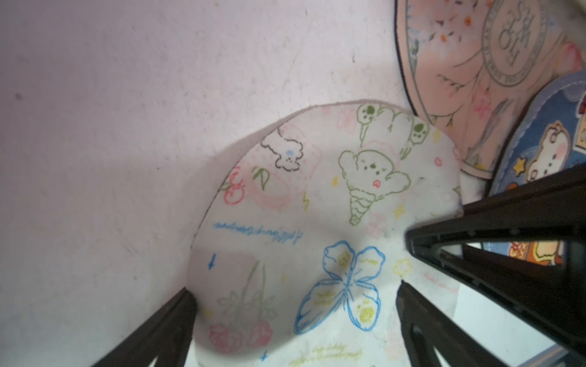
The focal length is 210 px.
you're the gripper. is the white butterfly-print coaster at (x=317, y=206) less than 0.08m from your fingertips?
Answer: yes
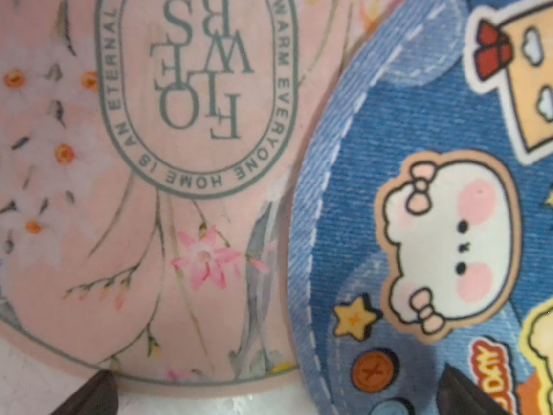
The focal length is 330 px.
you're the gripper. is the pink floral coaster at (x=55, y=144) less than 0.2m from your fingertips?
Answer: yes
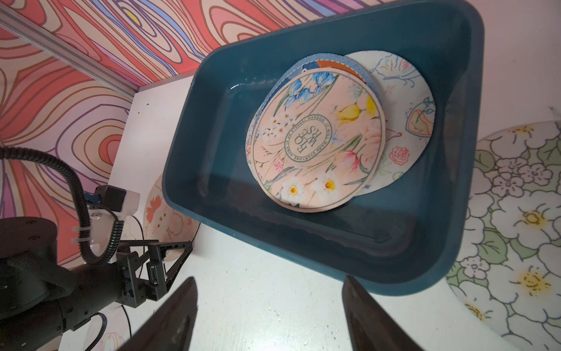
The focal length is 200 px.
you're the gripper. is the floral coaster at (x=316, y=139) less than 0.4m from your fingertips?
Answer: yes
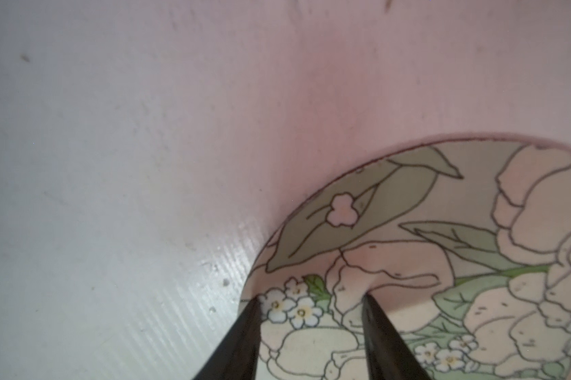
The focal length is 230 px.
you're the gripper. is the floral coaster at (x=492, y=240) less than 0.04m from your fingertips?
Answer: no
